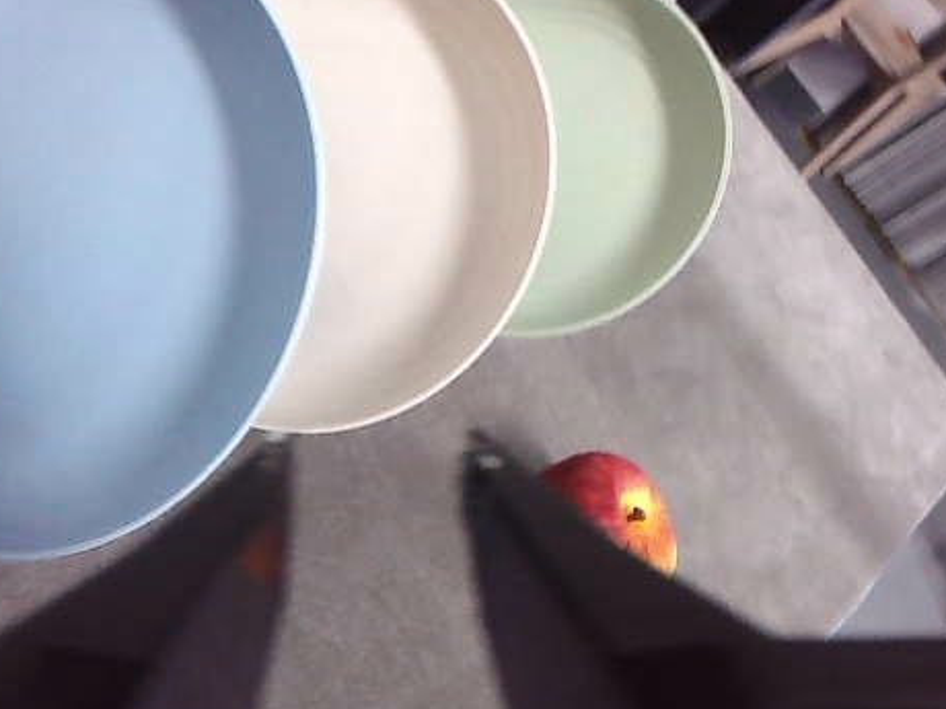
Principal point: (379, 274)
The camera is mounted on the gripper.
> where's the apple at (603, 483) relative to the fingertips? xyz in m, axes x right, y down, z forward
(0.101, 0.068, 0.291)
